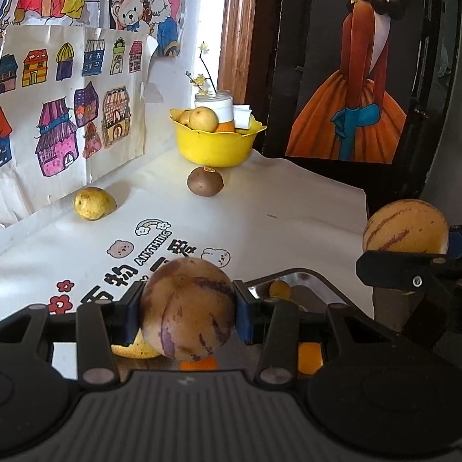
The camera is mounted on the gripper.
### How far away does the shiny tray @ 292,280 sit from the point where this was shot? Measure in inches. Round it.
15

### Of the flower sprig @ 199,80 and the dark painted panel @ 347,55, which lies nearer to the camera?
flower sprig

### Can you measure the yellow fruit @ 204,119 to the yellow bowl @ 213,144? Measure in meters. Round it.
0.06

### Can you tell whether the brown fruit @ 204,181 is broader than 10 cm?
no

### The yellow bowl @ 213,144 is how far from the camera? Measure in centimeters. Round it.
60

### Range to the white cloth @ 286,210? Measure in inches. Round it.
21

